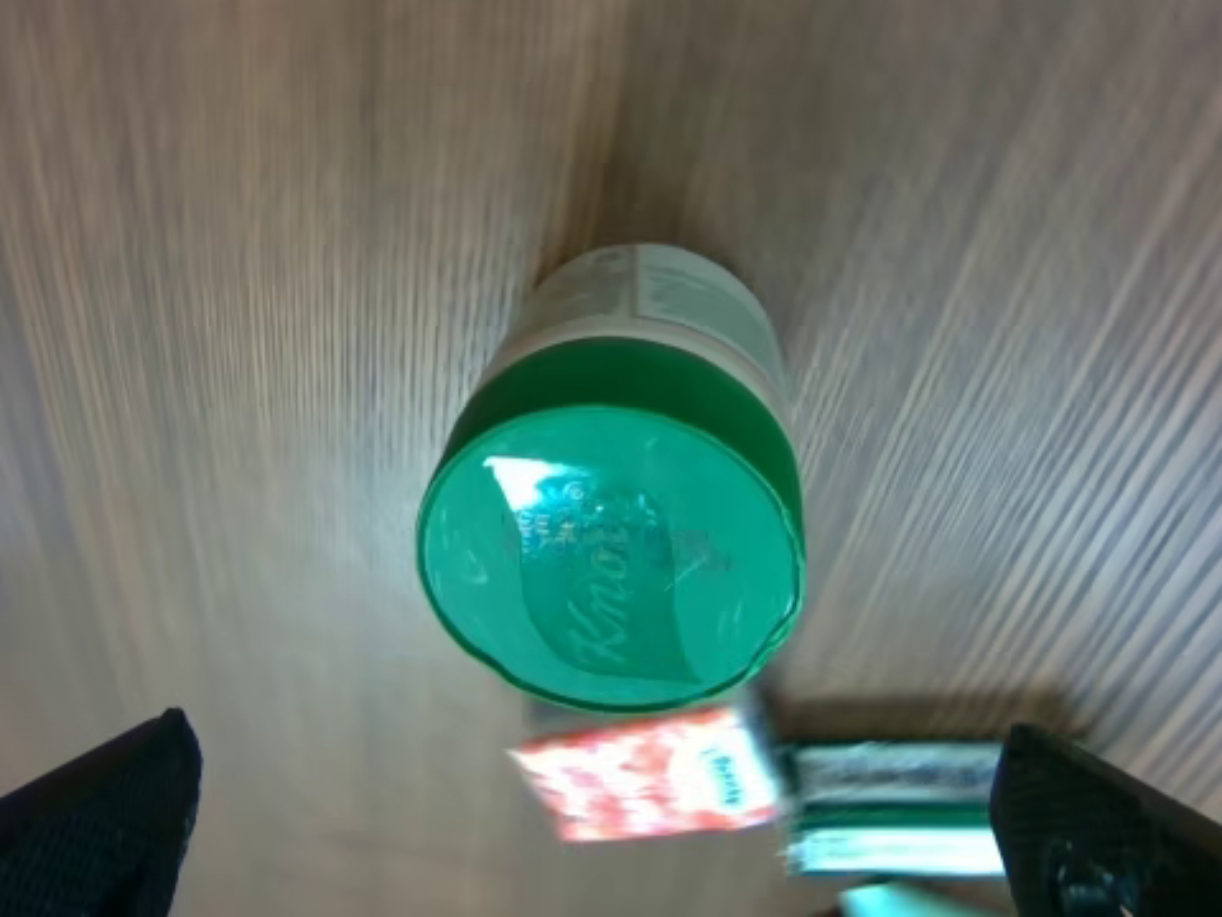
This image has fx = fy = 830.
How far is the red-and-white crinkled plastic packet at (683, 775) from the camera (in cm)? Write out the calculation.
Physical span ≈ 7.5 cm
Opposite edges: (544, 801), (770, 760)
Span in the image = √((770 - 544)² + (801 - 760)²) = 230 px
Depth = focal length · physical span / span in the image = 830 · 7.5 / 230 = 27.1 cm
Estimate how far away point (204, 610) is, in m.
0.282
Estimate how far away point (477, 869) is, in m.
0.339
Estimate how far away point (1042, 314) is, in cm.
19.4
